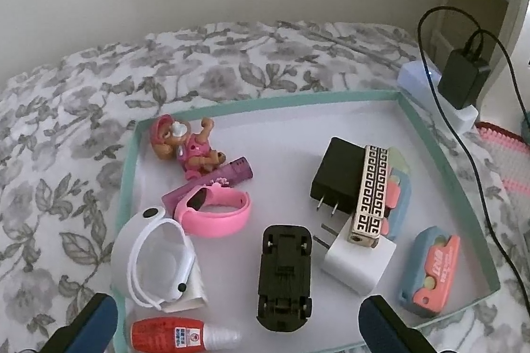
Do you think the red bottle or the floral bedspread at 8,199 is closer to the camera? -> The red bottle.
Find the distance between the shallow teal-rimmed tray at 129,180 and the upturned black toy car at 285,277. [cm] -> 15.9 centimetres.
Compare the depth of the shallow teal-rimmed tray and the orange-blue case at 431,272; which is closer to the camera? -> The orange-blue case.
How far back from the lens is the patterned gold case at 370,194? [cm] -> 18.7 centimetres.
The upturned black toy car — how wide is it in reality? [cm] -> 3.5 centimetres.
